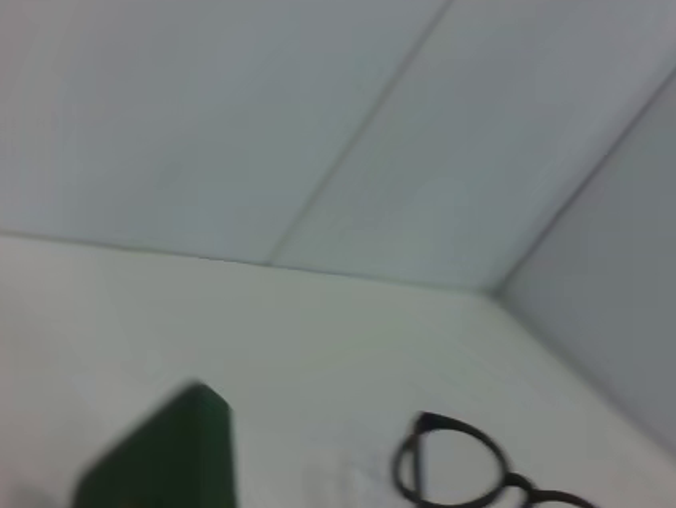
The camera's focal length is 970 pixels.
the point at (441,355) depth value = 801 millimeters
the point at (670,414) depth value = 897 millimeters
the point at (72,294) distance from lens = 501 millimeters
Distance (the point at (34,289), the point at (619,39)) = 533 millimeters
measured distance the point at (441,355) to the point at (95,366) = 398 millimeters
further back: the point at (619,39) or the point at (34,289) = the point at (619,39)
